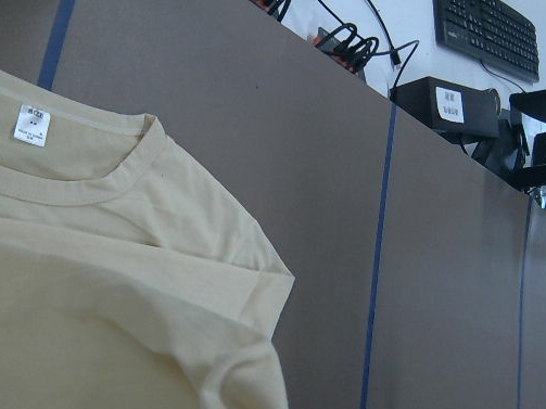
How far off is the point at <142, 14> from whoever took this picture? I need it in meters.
0.412 meters.
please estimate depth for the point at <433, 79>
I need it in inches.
31.5 inches.
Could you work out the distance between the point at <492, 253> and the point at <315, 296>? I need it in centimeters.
40.8 centimeters.
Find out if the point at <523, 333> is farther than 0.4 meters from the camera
Yes.
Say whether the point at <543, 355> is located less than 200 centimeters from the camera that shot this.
Yes.
